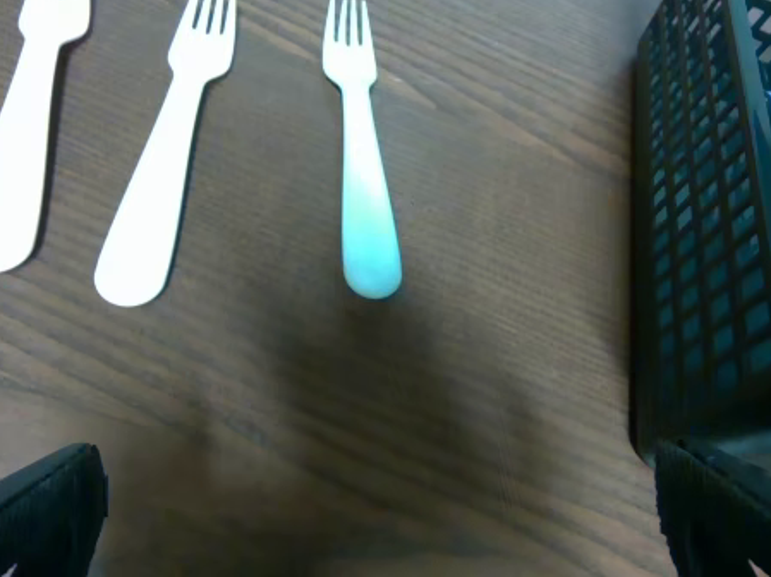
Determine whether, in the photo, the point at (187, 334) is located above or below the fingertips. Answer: above
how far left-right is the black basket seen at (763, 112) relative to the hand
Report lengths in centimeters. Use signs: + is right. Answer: +12.5
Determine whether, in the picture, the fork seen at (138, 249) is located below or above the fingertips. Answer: above
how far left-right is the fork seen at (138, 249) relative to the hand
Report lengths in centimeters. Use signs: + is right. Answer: -8.9
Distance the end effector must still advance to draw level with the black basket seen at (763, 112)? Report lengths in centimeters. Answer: 11.8
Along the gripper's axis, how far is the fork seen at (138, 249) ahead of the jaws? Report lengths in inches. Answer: 4.2
